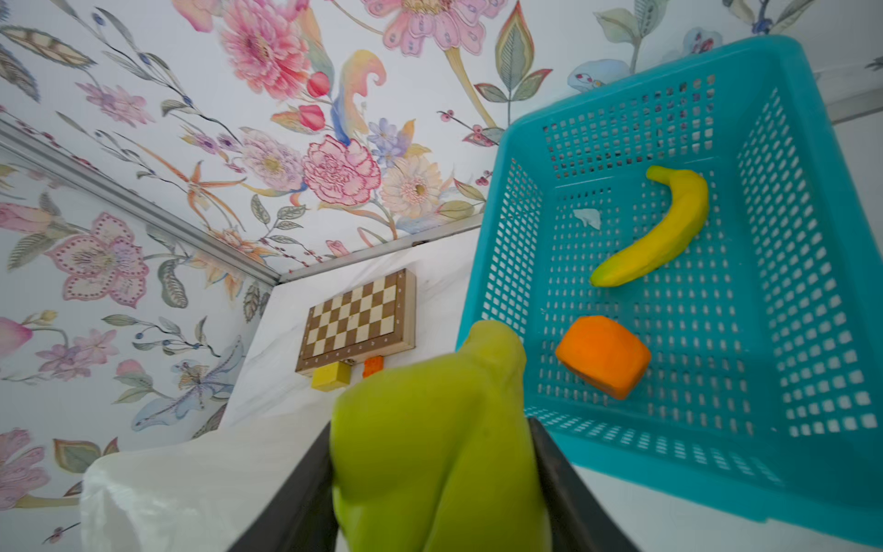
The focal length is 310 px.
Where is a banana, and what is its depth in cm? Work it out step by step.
Position in the image: (669, 238)
Opposite edges: (631, 281), (690, 170)
Span in the image = sqrt((690 - 631)^2 + (281 - 170)^2) = 126 px
True span ≈ 12.9 cm
Depth = focal length * true span / span in the image = 310 * 12.9 / 126 = 31.7 cm
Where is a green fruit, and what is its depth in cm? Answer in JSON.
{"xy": [430, 430], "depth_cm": 7.0}
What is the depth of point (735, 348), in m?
0.263
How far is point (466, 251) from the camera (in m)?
0.497
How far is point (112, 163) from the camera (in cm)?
57.6
